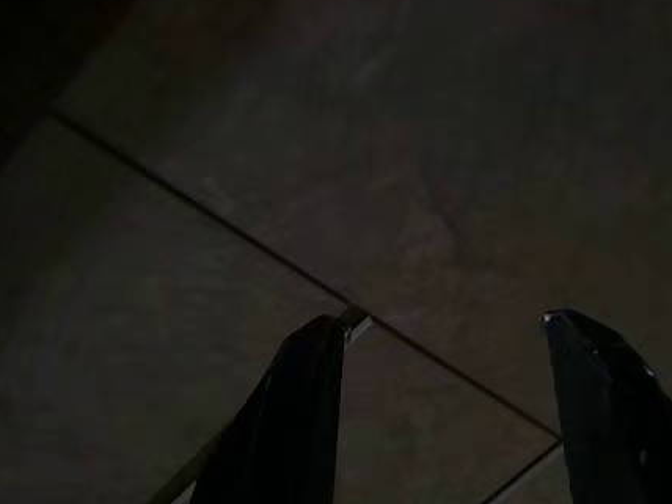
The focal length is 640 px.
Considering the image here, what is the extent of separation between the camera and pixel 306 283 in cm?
36.7

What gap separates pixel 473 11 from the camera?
11.70 inches

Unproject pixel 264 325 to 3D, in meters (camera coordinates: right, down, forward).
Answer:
(-0.041, 0.043, 0.377)

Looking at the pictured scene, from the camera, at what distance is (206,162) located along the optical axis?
12.04 inches

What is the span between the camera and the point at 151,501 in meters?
0.438

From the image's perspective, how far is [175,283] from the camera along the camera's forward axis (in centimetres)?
34.1

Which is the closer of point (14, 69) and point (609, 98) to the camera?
point (14, 69)

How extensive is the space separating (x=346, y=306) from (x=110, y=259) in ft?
0.442

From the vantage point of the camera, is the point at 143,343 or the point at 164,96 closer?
the point at 164,96

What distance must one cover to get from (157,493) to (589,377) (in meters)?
0.407

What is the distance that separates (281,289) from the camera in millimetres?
364

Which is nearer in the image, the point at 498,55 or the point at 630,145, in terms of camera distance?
the point at 498,55

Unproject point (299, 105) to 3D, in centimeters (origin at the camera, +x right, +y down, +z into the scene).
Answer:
(-1.7, -6.8, 30.1)

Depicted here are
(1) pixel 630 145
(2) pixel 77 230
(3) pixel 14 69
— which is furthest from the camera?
(1) pixel 630 145

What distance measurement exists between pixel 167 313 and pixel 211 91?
0.413ft

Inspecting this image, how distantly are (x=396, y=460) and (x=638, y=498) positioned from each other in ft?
1.473

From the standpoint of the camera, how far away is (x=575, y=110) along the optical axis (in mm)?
348

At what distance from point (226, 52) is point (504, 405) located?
35.2cm

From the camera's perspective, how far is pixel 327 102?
0.999 ft

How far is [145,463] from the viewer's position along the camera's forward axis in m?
0.415

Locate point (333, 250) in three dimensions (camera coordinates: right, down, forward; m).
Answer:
(-0.001, -0.001, 0.359)

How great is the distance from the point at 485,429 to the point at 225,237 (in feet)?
0.959

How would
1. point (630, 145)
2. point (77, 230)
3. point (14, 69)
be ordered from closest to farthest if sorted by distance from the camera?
point (14, 69), point (77, 230), point (630, 145)
